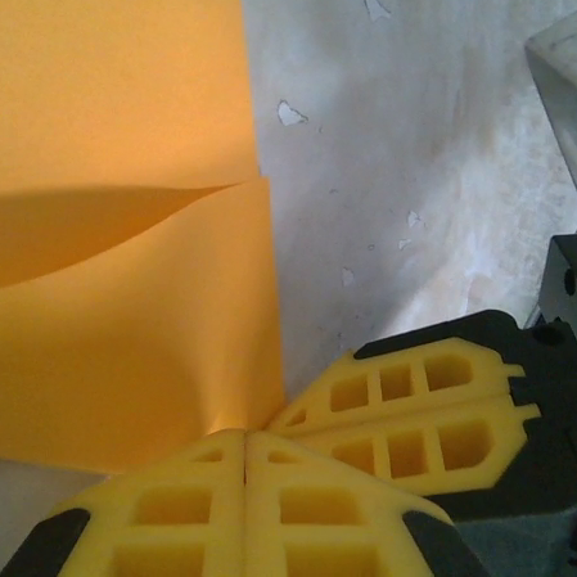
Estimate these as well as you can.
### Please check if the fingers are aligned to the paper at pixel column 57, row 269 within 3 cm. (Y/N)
N.

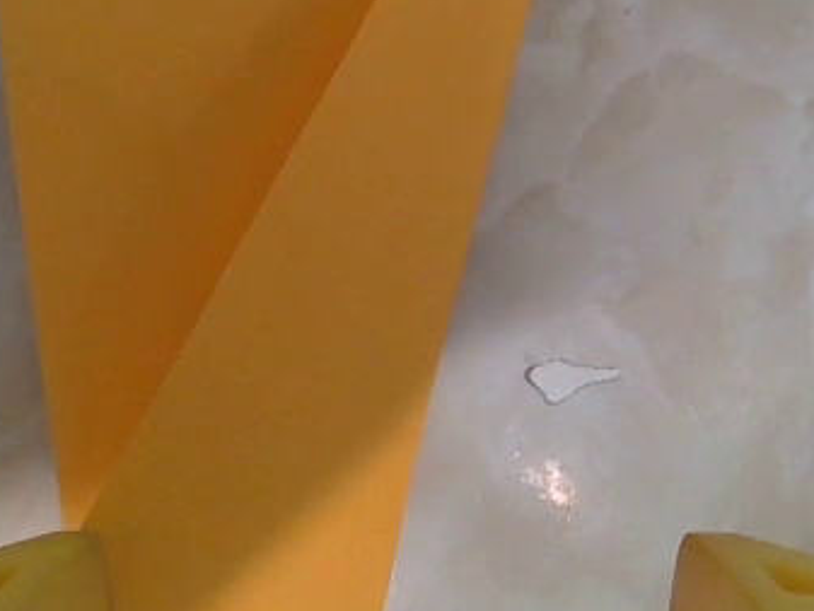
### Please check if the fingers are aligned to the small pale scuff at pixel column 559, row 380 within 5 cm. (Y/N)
Y.

